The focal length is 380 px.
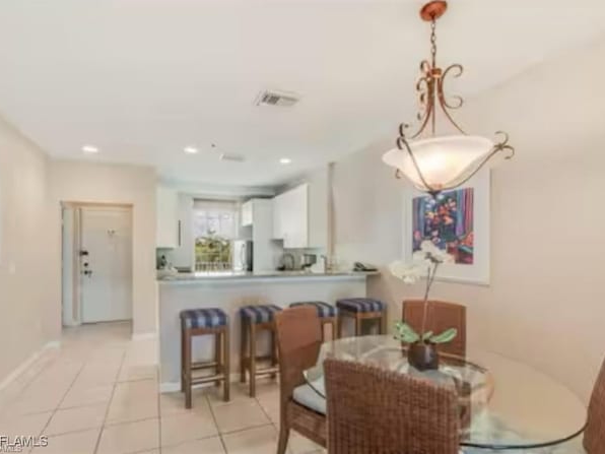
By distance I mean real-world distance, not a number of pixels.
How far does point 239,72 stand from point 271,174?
3.56 m

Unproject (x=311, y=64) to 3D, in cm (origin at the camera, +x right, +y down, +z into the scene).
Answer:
(5, -104, 242)

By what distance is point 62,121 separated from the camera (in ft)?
11.4

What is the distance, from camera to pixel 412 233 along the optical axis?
11.9ft

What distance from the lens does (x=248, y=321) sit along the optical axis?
3.53 metres

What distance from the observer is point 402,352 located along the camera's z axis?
2302mm

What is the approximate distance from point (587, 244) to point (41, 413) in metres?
4.03

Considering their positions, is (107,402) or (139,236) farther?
(139,236)

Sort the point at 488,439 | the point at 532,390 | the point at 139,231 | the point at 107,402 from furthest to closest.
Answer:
1. the point at 139,231
2. the point at 107,402
3. the point at 532,390
4. the point at 488,439

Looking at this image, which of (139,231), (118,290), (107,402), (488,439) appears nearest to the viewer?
(488,439)

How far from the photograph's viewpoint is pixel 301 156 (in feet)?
16.1

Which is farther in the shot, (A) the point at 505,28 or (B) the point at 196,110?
(B) the point at 196,110

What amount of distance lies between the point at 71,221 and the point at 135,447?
472 cm

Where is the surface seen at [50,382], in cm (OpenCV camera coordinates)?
(-243, 150, 362)

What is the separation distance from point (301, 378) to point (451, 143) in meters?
1.54

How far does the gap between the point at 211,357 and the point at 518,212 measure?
2.95 metres

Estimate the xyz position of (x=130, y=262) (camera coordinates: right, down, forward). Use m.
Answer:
(-2.94, 0.61, 6.42)

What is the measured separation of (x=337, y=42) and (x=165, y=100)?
59.4 inches

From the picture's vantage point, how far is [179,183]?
683 cm

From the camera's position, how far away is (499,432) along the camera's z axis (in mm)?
1366

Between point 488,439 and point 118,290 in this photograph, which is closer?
point 488,439

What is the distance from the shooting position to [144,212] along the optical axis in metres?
5.39

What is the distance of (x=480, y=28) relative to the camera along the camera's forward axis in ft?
6.74
